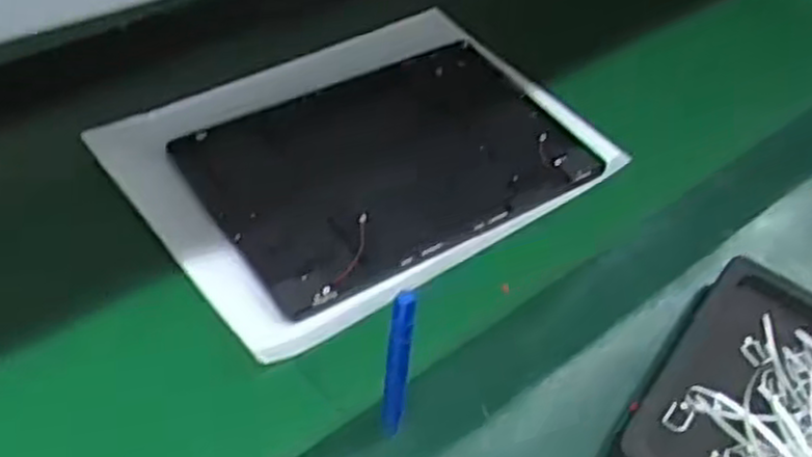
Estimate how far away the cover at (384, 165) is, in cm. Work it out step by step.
Edges: (227, 239), (530, 99)
Actual size ≈ 21.0 cm
Size in pixels = sqrt((530 - 227)^2 + (239 - 99)^2) = 334 px
Focal length ≈ 820 px
Depth = focal length * actual size / size in pixels = 820 * 21.0 / 334 = 51.6 cm
